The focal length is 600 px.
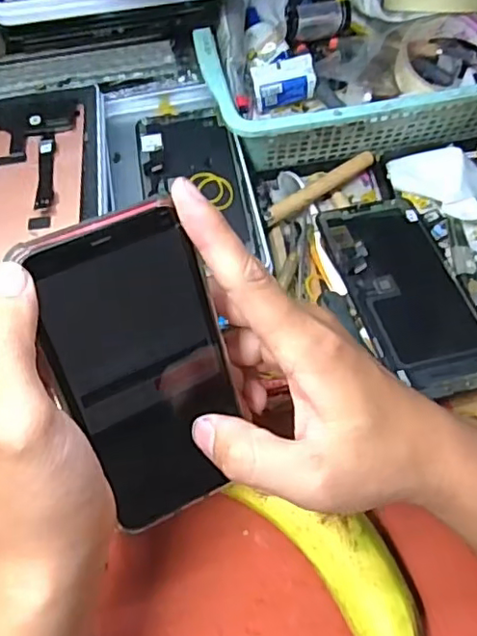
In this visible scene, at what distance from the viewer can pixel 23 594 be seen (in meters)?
0.220

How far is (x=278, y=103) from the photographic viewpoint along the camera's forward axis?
461mm

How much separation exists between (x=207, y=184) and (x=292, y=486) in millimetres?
255

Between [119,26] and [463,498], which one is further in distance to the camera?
[119,26]

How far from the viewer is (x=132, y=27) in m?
0.446

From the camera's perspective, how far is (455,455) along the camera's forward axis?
0.269 metres

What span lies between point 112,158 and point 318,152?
15.7 centimetres

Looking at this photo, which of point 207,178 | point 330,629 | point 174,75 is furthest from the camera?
point 174,75

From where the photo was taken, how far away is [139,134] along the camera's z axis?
0.458 m

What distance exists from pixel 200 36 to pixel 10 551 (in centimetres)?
38.5

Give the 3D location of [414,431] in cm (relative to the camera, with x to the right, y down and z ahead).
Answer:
(7.6, 4.9, 26.7)

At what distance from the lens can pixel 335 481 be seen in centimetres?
24.7

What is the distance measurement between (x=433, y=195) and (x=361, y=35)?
15.5 cm

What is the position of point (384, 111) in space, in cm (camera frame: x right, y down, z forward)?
(10.0, -14.1, 41.3)

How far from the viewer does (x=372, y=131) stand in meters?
0.444

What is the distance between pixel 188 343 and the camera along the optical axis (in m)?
0.271

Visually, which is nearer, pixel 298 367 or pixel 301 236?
pixel 298 367

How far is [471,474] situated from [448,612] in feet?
0.329

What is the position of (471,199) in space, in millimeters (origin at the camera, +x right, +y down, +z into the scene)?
(169, -86, 442)

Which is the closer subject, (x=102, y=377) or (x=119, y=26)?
(x=102, y=377)

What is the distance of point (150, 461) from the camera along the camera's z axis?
0.956 feet

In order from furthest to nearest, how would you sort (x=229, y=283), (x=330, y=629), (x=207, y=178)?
(x=207, y=178) → (x=330, y=629) → (x=229, y=283)
